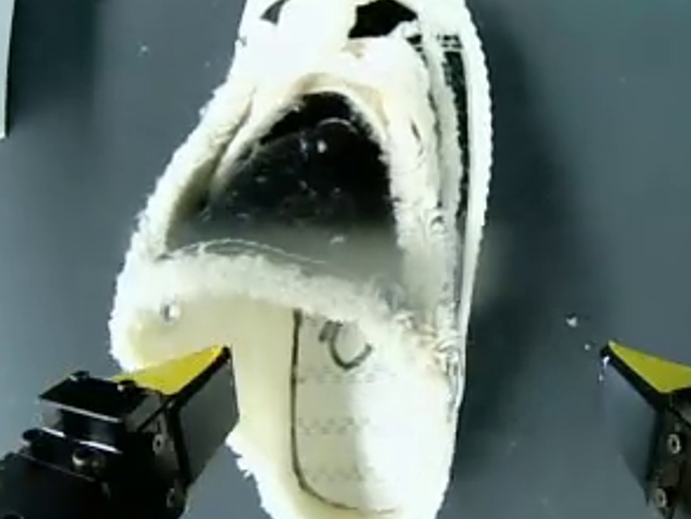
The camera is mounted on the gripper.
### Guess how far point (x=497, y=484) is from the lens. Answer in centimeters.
20.8

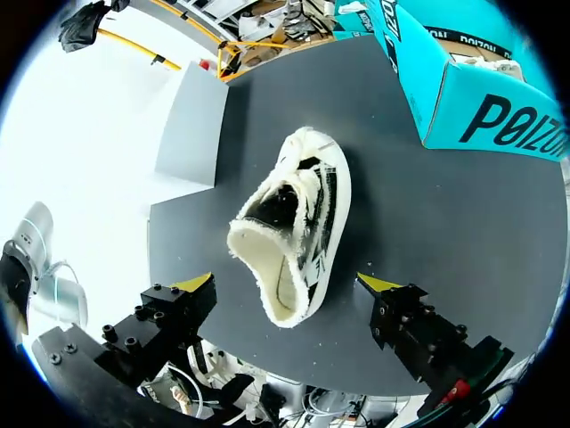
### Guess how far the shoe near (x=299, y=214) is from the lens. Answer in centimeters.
17.1

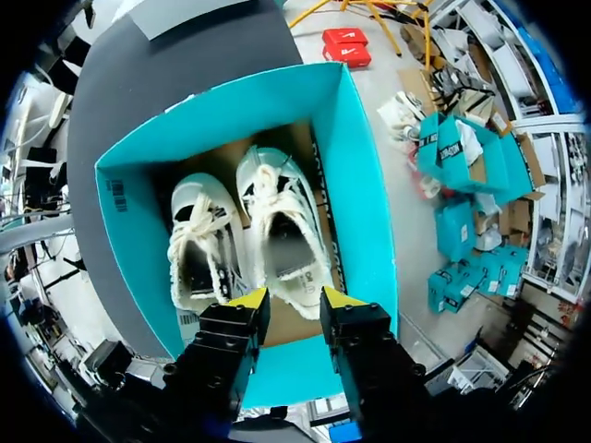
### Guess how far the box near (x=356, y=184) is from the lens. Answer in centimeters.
19.3

